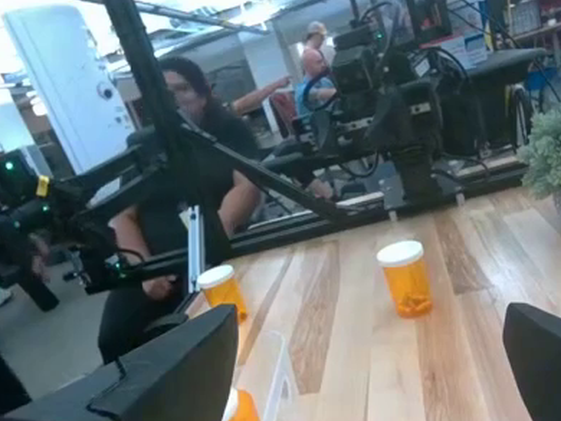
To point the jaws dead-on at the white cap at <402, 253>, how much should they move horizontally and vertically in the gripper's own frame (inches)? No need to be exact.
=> Right 2 inches, then down 4 inches
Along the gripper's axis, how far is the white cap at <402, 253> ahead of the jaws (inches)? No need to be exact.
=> Around 13 inches
